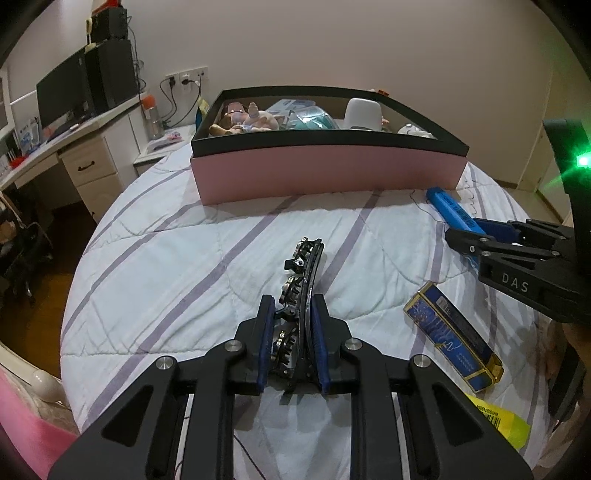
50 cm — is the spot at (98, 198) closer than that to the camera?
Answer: No
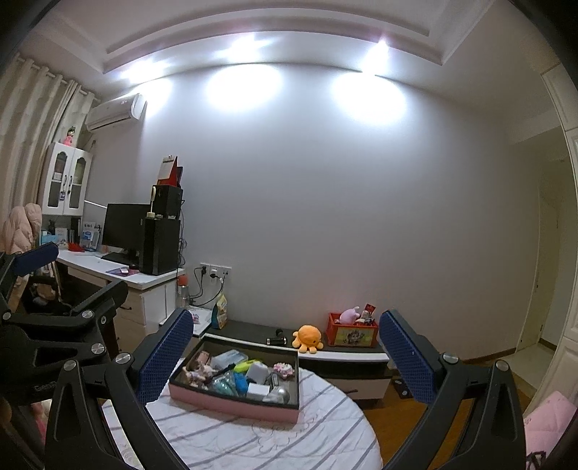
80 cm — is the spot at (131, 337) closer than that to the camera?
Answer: No
